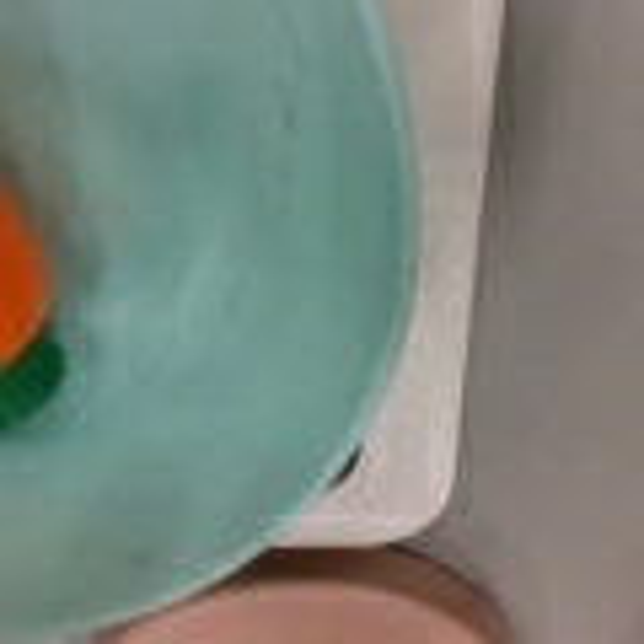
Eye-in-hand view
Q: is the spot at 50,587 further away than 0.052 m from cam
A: Yes.
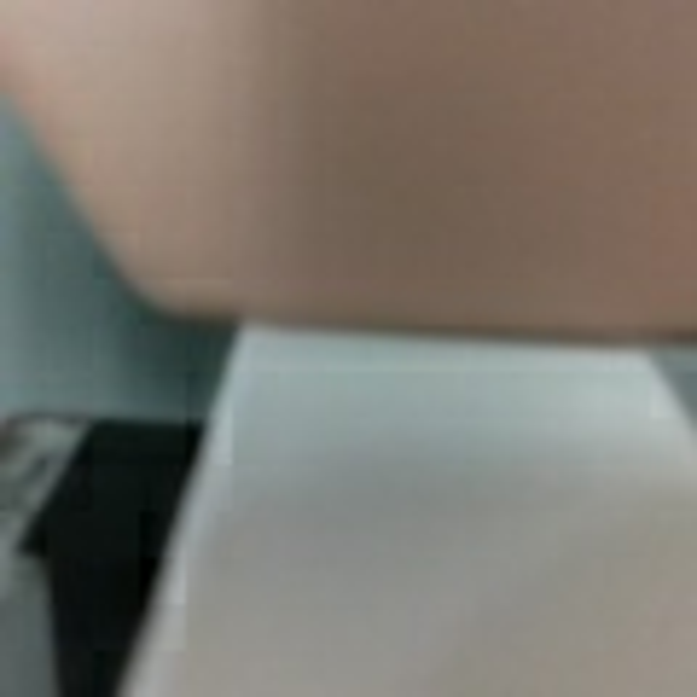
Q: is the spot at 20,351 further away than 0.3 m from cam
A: No.
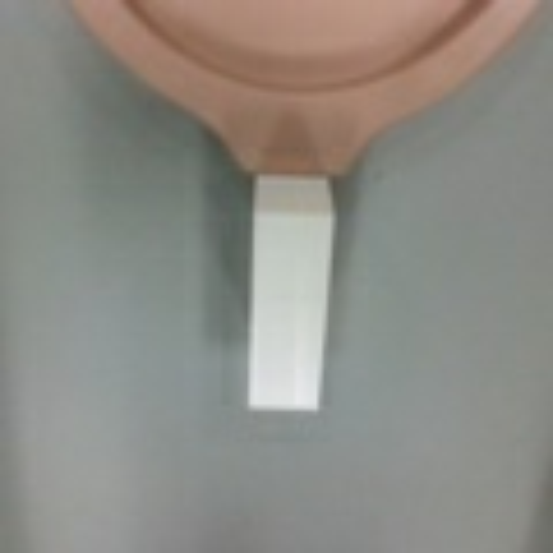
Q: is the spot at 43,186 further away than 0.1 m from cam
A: Yes.
